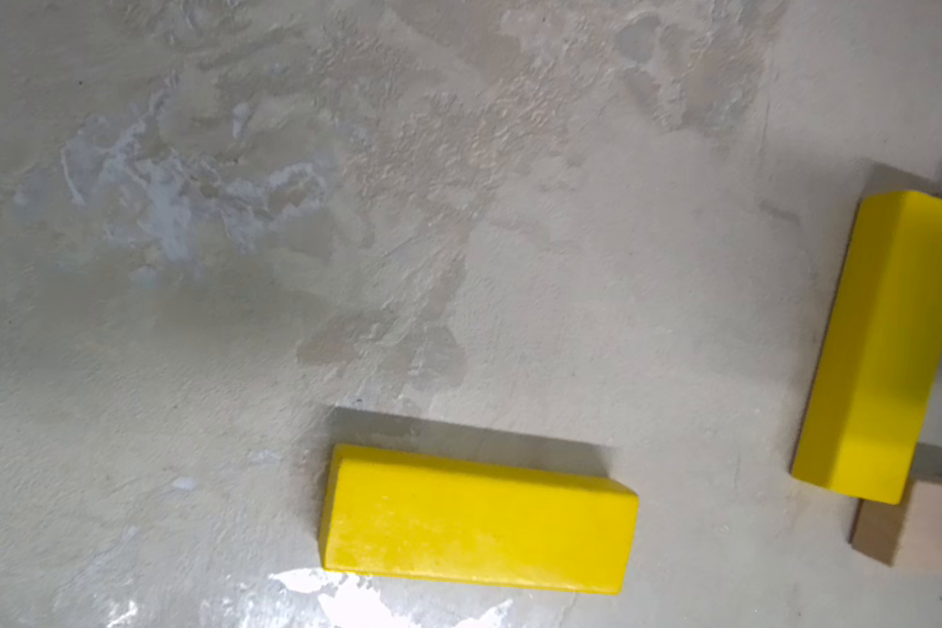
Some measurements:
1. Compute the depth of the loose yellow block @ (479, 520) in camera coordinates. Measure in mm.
158 mm
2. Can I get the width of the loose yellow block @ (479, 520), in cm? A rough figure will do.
3 cm
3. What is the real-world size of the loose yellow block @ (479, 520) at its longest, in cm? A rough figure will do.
9 cm
